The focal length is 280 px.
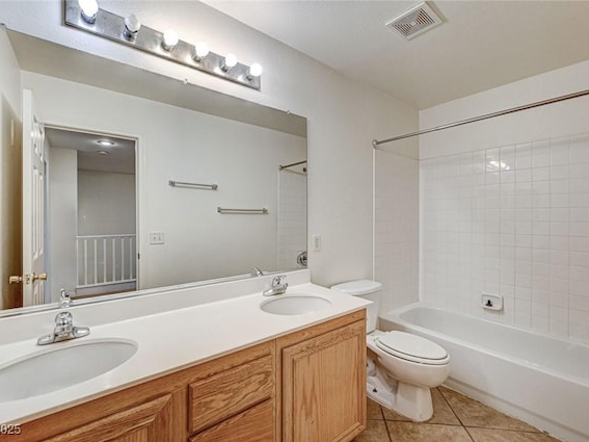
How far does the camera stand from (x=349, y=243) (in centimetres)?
225

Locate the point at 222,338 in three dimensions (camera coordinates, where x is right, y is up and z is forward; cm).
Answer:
(-27, -44, 105)

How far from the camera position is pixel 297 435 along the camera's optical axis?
3.90 feet

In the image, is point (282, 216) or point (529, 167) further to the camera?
point (529, 167)

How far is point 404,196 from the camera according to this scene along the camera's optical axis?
2.76 meters

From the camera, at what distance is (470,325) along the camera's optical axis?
2.52 metres

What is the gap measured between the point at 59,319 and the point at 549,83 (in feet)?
10.9

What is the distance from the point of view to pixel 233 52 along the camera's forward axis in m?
1.63

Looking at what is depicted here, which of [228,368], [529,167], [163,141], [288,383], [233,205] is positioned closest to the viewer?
[228,368]

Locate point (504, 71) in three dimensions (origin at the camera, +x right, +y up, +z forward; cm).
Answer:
(159, 114, 214)

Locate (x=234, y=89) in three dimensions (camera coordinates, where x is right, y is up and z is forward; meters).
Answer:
(-0.35, 0.75, 1.63)

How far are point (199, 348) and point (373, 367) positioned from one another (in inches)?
64.6

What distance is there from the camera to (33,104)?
109 cm

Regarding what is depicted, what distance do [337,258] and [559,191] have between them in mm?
1741

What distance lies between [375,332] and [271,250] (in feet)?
3.46

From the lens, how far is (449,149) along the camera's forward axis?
8.95 feet

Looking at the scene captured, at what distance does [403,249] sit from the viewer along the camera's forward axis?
8.98 ft

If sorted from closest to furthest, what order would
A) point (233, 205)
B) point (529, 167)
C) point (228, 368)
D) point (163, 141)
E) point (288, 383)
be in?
point (228, 368) → point (288, 383) → point (163, 141) → point (233, 205) → point (529, 167)

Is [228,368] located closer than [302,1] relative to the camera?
Yes

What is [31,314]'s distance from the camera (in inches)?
40.9

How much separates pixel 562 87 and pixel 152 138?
2.83 metres

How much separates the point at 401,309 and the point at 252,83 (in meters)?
2.28
